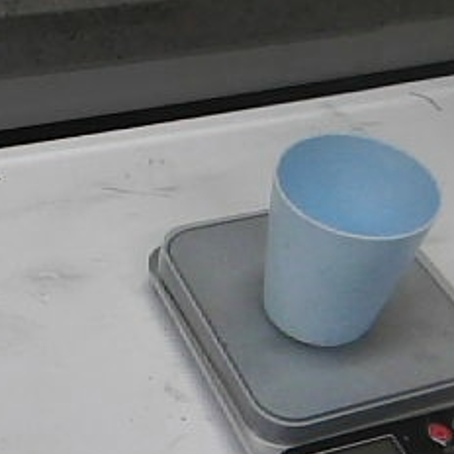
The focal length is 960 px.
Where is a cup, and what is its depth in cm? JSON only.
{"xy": [357, 202], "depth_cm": 46.5}
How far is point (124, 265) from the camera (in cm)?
56.1
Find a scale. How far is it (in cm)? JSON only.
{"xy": [388, 437], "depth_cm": 46.0}
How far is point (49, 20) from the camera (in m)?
0.568
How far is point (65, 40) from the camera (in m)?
0.583
